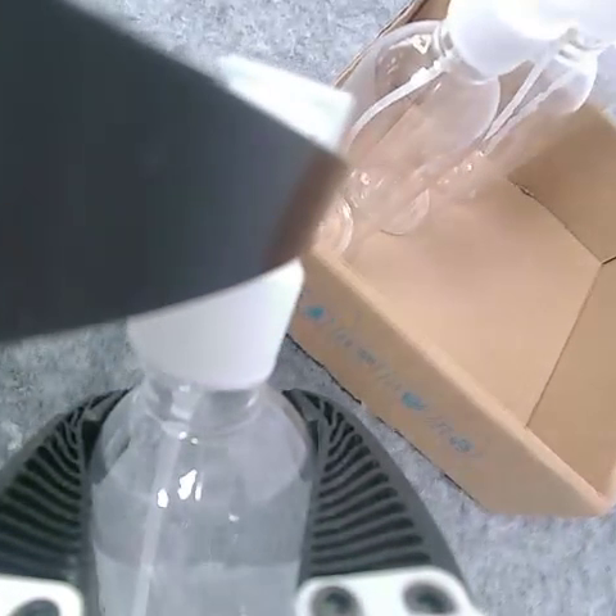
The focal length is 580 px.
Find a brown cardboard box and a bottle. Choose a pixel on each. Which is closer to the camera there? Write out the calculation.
Brown cardboard box: at (480, 330), depth ≈ 26.2 cm
Bottle: at (204, 452), depth ≈ 10.8 cm
Compare the depths: 10.8 < 26.2
Answer: bottle
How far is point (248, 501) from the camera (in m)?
0.109
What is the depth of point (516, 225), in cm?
29.1
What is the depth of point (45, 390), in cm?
19.3
